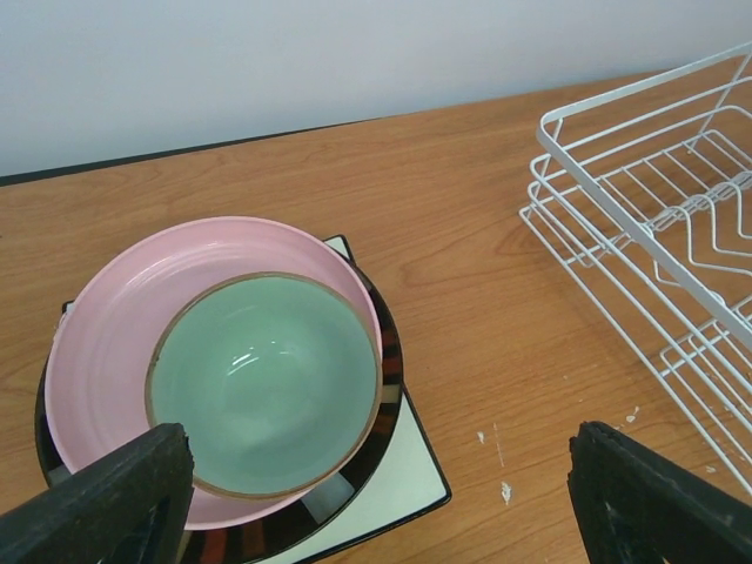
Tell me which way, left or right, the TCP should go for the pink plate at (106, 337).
left
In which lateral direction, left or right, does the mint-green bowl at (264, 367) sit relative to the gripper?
left
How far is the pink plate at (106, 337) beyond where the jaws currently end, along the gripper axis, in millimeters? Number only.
178
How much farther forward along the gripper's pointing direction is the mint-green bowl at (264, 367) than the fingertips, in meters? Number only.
0.154
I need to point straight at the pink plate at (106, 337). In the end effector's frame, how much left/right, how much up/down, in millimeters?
left by 175; down by 83
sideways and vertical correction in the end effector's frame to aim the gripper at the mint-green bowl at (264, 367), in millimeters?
left by 67; down by 88
